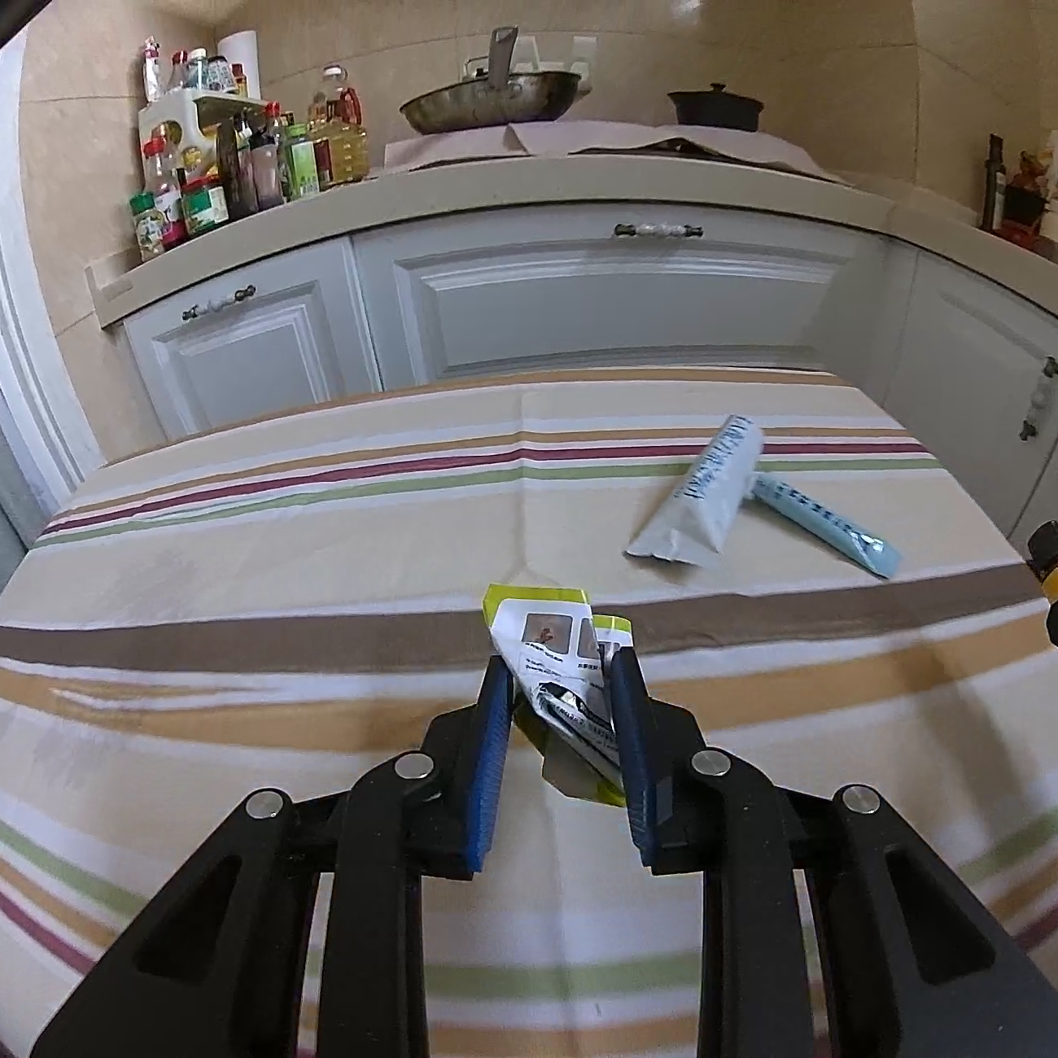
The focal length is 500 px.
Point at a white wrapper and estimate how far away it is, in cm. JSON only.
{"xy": [691, 526], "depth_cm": 21.7}
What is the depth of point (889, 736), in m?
0.149
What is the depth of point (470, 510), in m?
0.256
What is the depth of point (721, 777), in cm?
7.0
